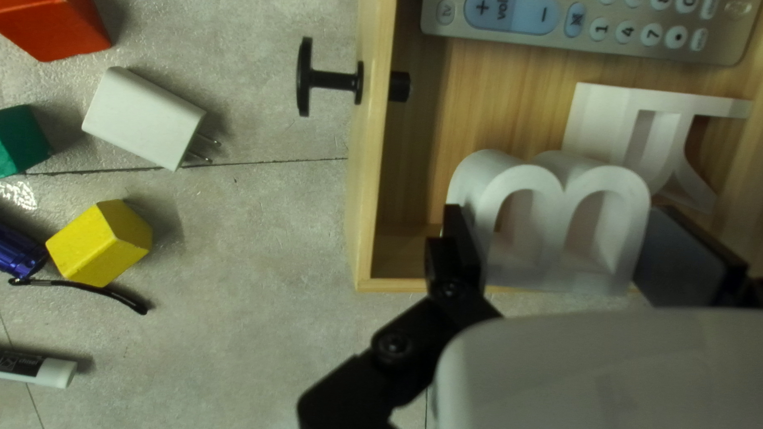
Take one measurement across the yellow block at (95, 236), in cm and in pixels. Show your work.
Actual span ≈ 4.1 cm
Edge pixels: (79, 216), (123, 272)
Span in the image = √((123 - 79)² + (272 - 216)²) = 71 px
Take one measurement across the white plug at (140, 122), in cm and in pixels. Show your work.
Actual span ≈ 4.1 cm
Edge pixels: (128, 150), (158, 86)
Span in the image = √((158 - 128)² + (150 - 86)²) = 71 px
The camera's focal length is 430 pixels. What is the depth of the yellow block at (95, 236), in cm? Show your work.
Distance from the camera = focal length · actual span / span in the image = 430 · 4.1 / 71 = 24.8 cm
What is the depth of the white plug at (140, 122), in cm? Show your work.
Distance from the camera = focal length · actual span / span in the image = 430 · 4.1 / 71 = 24.8 cm
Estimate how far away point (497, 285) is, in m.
0.160
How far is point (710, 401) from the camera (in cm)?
6.5
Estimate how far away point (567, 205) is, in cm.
15.2
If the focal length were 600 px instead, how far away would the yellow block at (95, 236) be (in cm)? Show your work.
Distance from the camera = focal length · actual span / span in the image = 600 · 4.1 / 71 = 34.6 cm
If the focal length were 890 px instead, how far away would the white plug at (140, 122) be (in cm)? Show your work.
Distance from the camera = focal length · actual span / span in the image = 890 · 4.1 / 71 = 51.4 cm
